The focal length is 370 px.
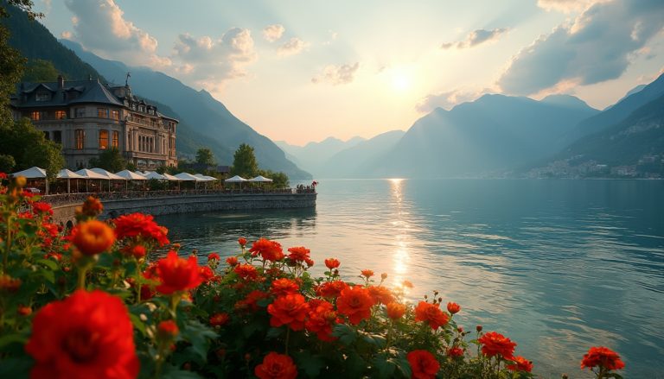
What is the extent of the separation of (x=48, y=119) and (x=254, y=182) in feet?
112

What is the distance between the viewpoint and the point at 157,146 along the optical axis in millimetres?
73625

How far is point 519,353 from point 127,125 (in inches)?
2571

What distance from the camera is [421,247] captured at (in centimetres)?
3123

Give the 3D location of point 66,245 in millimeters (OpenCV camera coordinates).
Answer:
(-3436, 726, 4758)

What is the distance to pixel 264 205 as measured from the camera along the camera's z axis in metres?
59.9

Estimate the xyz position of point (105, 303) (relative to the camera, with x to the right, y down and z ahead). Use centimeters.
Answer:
(-79, 40, 128)

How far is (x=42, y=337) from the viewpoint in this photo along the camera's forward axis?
1.27 metres

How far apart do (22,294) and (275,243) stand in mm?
2987

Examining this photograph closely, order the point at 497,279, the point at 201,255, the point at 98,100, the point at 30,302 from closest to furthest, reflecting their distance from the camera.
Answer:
the point at 30,302 < the point at 497,279 < the point at 201,255 < the point at 98,100

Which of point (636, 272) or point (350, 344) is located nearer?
point (350, 344)

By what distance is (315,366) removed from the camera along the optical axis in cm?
331

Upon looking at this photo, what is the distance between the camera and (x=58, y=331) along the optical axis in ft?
4.08

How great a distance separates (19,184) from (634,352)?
17.0 metres

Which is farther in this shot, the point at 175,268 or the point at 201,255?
the point at 201,255

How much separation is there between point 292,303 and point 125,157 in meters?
67.0

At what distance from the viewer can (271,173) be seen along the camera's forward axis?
77938 millimetres

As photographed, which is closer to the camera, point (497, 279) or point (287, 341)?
point (287, 341)

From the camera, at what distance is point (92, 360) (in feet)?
4.12

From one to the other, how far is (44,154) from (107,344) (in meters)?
40.4

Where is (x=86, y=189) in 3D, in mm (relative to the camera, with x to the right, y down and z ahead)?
(-30361, 0, 45438)

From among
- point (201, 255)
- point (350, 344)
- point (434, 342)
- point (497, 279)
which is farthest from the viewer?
point (201, 255)

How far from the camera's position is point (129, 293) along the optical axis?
7.88 feet
